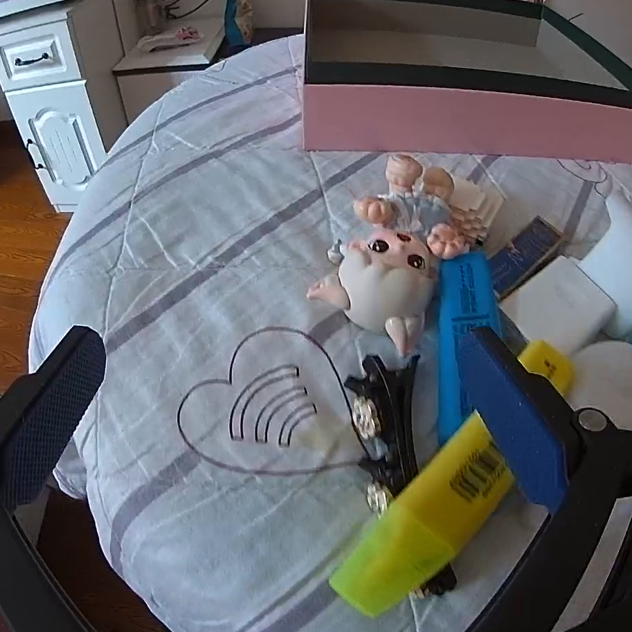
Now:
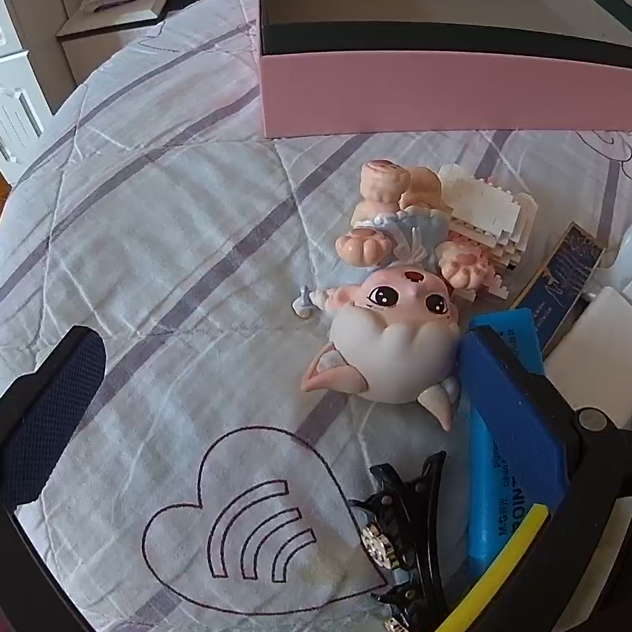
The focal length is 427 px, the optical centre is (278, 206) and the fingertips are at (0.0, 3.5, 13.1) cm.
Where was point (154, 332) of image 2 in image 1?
[209, 266]
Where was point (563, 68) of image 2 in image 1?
[550, 105]
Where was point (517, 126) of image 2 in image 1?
[505, 152]
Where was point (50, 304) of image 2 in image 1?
[129, 243]
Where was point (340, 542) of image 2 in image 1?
[335, 417]
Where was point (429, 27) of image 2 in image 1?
[441, 69]
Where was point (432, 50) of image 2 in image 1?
[442, 87]
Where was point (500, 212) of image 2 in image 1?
[471, 198]
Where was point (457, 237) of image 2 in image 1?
[451, 220]
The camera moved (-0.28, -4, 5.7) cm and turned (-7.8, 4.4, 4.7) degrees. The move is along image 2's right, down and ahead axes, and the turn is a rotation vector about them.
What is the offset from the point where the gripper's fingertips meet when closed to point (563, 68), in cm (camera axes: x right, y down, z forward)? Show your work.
In image 1: (550, 105)
Lens distortion: too large to triangulate
Depth by eye ≈ 17.6 cm
Right of the camera ≈ 14.7 cm
Down from the camera ≈ -7.1 cm
From the fingertips = (right, down, depth) - fingertips = (14.7, -7.1, 17.6) - (0.0, 3.5, 13.1) = (14.7, -10.6, 4.5) cm
Between the fingers? no
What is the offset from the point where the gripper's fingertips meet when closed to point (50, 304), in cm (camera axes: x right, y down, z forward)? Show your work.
In image 1: (129, 243)
Lens distortion: too large to triangulate
Depth by eye ≈ 14.5 cm
Right of the camera ≈ -8.8 cm
Down from the camera ≈ 3.8 cm
From the fingertips = (right, down, depth) - fingertips = (-8.8, 3.8, 14.5) - (0.0, 3.5, 13.1) = (-8.8, 0.3, 1.4) cm
Between the fingers? no
